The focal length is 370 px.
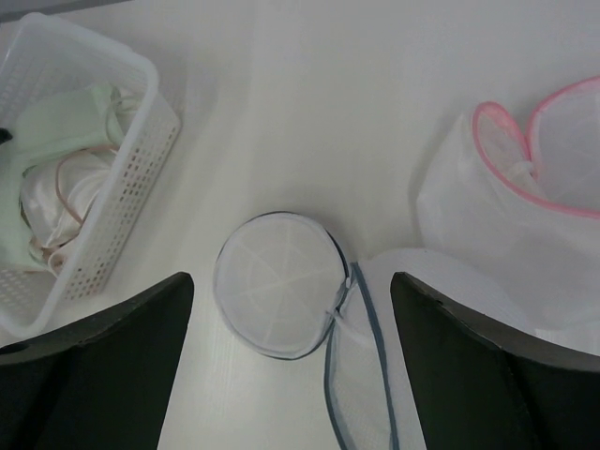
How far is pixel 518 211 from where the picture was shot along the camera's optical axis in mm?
305

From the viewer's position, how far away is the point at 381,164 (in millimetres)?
405

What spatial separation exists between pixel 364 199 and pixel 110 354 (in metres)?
0.347

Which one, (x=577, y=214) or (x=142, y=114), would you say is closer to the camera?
(x=577, y=214)

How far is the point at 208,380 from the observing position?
440 mm

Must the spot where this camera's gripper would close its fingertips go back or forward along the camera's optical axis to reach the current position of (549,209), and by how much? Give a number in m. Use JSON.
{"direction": "forward", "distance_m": 0.127}

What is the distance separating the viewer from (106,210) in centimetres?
41.8

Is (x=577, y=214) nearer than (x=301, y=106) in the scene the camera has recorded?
Yes

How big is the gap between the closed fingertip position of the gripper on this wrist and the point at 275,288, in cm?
27.5

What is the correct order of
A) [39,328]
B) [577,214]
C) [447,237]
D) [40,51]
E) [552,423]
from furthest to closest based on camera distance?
[40,51] → [39,328] → [447,237] → [577,214] → [552,423]

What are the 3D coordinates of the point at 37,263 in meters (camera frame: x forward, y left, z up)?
(0.434, 0.313, -0.043)

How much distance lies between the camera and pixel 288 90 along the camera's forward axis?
45.3 centimetres

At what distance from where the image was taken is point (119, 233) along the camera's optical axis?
47.5 cm

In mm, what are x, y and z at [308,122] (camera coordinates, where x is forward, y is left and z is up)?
(439, -11, 126)

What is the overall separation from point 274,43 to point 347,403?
430mm

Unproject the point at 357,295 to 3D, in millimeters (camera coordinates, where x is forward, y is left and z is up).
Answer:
(356, -56, -66)

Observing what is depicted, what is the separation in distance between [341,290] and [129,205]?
289 mm

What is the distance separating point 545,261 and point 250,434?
1.155ft

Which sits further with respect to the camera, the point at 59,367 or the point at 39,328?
the point at 39,328

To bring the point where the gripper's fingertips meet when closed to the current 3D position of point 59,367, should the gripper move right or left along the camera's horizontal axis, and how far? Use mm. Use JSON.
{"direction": "left", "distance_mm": 40}

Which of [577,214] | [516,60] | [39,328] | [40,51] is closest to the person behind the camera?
[577,214]

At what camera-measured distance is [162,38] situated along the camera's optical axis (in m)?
0.529

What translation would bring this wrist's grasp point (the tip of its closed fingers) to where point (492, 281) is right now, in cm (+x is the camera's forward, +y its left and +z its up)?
(17.1, -17.3, -2.7)

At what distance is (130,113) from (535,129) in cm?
46.6

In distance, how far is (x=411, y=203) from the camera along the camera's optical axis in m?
0.390

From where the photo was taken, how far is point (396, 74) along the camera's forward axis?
0.411m

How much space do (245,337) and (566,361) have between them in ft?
1.275
